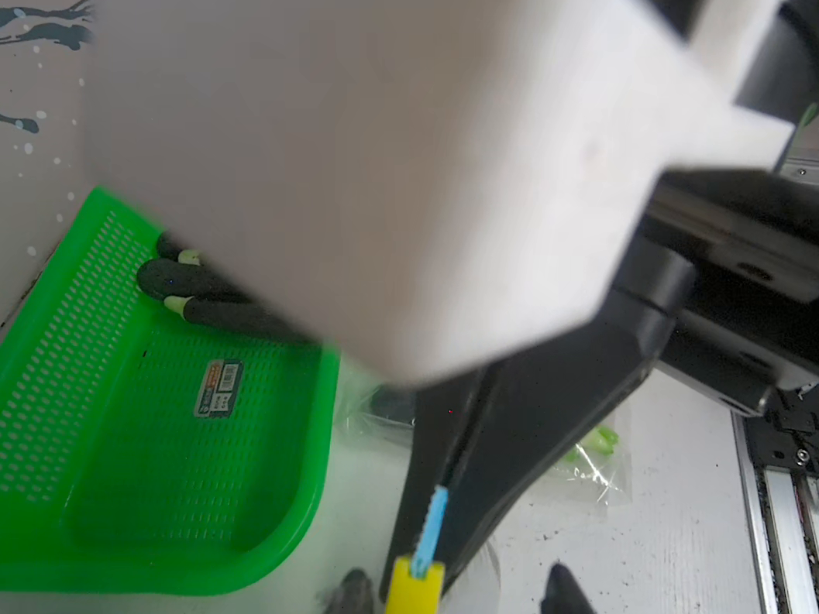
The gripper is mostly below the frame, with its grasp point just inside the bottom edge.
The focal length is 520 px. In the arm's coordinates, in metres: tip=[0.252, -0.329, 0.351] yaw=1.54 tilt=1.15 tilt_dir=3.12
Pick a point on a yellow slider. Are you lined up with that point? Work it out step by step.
Yellow slider: pixel (411, 609)
Going straight down, the gripper lands at: (455, 584)
Error right in the image: about -0.007 m
Error up in the image: about -0.004 m
Image right, in the arm's axes = (cos(yaw), sin(yaw)) = (cos(1.54), sin(1.54)) = (0.031, 1.000)
Image up, in the arm's axes = (-sin(yaw), cos(yaw)) = (-1.000, 0.031)
Move = error right * image right + error up * image up = -0.007 * (0.031, 1.000) + (-0.004) * (-1.000, 0.031) = (0.004, -0.007) m
Target = tip + move = (0.252, -0.329) + (0.004, -0.007) = (0.256, -0.336) m
Length of the move = sqrt(0.004^2 + (-0.007)^2) = 0.008 m
Lined up (within 0.02 m)? 0.008 < 0.02, so yes
